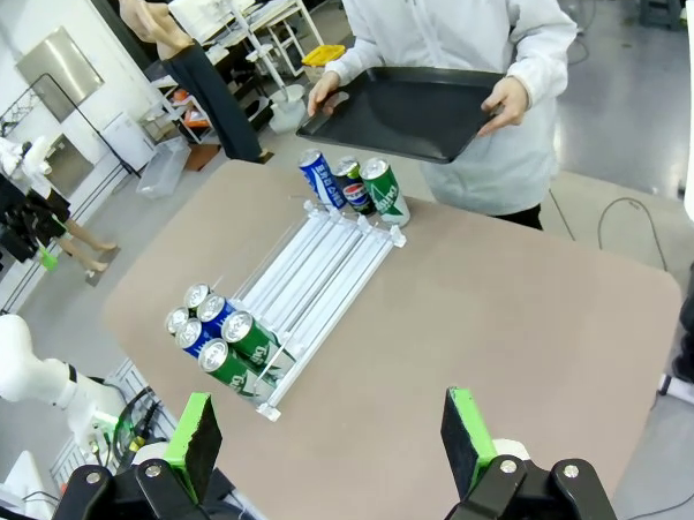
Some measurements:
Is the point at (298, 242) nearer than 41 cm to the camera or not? no
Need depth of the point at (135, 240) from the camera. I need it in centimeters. 309.6
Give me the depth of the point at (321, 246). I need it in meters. 0.801
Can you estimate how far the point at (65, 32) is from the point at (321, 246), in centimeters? 417.8
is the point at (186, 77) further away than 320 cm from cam no
